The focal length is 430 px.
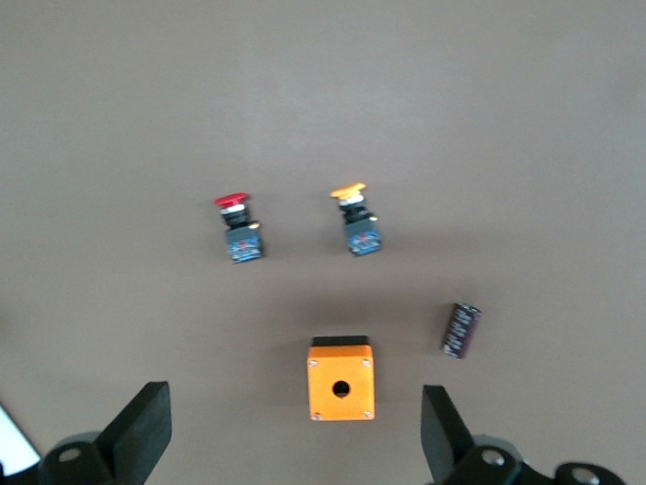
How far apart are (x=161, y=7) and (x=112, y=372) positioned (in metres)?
0.46

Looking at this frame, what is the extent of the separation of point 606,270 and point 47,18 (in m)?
0.72

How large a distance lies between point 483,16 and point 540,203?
0.22 metres

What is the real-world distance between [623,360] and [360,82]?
0.47 metres

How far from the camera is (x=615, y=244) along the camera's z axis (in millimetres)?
504

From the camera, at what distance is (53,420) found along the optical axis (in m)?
0.58

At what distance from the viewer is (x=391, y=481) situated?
58.0 centimetres

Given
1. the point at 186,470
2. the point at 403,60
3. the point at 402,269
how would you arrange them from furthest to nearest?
the point at 186,470, the point at 402,269, the point at 403,60

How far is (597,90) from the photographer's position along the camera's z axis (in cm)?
47.2

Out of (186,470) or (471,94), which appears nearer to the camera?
(471,94)

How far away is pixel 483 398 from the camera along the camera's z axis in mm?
550

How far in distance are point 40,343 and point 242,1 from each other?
0.50 metres

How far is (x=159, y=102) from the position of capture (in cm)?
49.7

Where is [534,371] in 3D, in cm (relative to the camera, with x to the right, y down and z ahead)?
(26.9, 16.4, 54.0)

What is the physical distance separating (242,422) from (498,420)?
337 millimetres

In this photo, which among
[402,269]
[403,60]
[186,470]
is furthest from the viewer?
[186,470]

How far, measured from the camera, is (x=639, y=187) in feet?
1.61

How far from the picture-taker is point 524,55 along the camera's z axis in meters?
0.47

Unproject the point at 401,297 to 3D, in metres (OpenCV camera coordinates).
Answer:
(0.097, 0.068, 0.529)

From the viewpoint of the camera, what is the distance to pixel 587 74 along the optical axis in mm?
470

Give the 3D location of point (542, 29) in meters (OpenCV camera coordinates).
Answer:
(0.241, -0.235, 0.463)

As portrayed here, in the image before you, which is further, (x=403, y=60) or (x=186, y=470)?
(x=186, y=470)

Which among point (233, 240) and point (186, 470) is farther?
point (186, 470)
